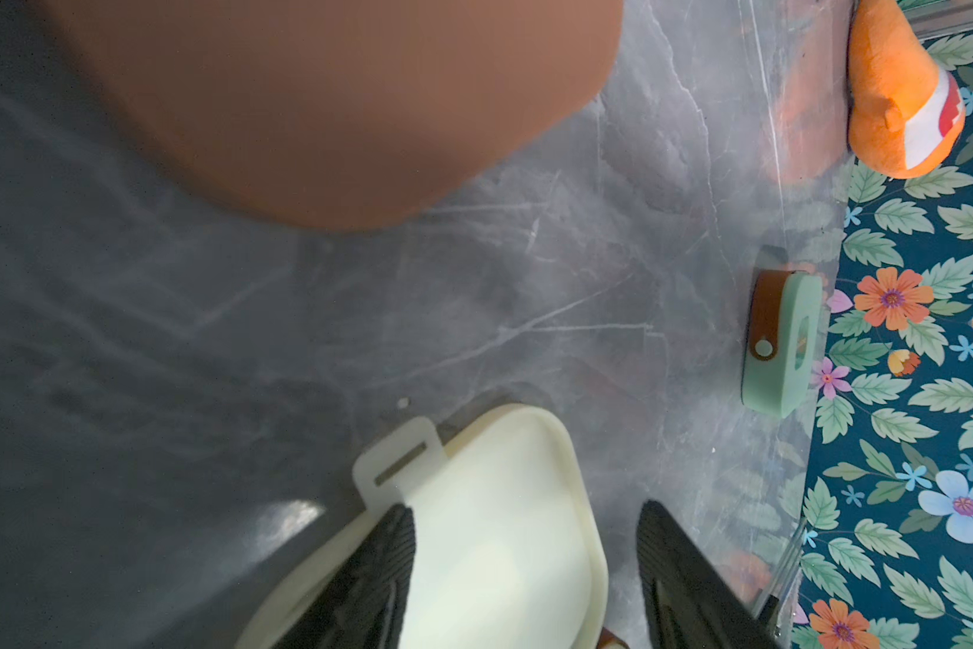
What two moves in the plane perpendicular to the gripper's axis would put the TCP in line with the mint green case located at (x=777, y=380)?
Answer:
Right 0.183m, down 0.096m
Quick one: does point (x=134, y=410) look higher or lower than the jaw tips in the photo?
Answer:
Higher
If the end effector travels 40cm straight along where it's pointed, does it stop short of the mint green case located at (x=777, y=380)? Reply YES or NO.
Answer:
NO
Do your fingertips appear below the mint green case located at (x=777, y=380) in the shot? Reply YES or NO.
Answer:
YES
